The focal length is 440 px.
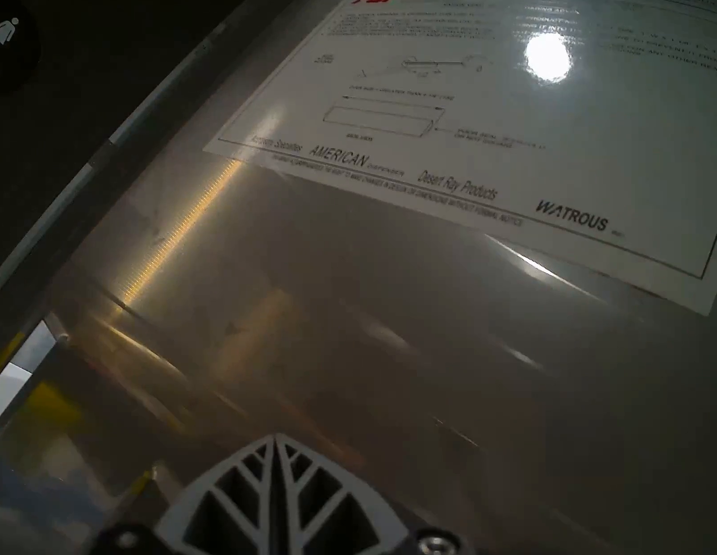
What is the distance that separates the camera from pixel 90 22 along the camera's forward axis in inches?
47.25

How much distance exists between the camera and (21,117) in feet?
3.71

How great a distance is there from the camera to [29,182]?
47.40 inches

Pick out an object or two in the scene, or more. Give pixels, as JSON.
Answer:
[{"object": "dispenser door", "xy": [336, 362]}, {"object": "instruction sheet", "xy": [539, 134]}]

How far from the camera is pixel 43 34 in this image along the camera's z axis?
3.639 ft

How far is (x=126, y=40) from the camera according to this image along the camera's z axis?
1.30 metres
